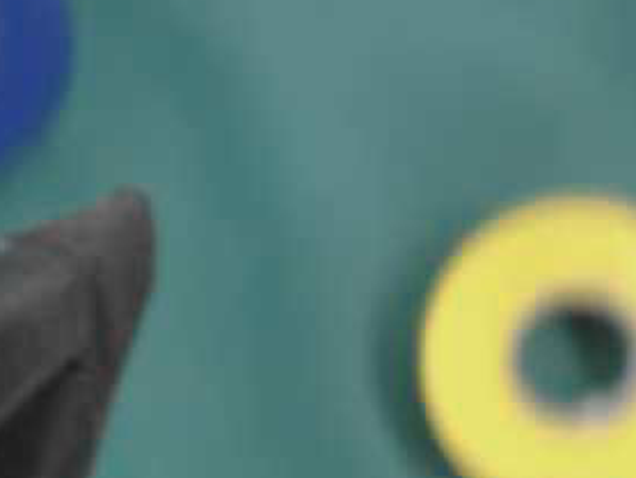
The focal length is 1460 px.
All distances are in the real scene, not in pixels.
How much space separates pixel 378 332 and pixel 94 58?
0.328ft

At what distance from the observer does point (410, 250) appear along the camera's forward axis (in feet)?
1.21

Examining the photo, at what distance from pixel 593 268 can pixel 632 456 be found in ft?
0.15

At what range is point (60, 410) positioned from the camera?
0.471 ft

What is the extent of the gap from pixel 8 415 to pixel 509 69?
0.855ft

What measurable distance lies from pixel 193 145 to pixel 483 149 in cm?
7.4

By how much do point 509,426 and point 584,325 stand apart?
0.115 ft

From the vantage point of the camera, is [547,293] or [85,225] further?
[547,293]

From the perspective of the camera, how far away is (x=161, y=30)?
1.221ft

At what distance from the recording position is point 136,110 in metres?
0.37

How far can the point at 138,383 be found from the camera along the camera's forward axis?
0.37 meters

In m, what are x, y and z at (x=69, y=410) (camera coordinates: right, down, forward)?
(-0.024, 0.017, 0.144)

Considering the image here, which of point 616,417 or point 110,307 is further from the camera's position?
point 616,417

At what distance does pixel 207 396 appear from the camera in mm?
369

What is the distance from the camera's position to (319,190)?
1.215 feet

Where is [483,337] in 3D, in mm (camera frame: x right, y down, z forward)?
(40, 24, 353)

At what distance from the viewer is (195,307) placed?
1.213 ft

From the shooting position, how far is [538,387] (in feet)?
1.21

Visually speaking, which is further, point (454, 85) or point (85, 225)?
point (454, 85)

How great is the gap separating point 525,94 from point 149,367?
0.385 feet

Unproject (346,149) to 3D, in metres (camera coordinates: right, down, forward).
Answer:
(0.007, -0.023, 0.371)
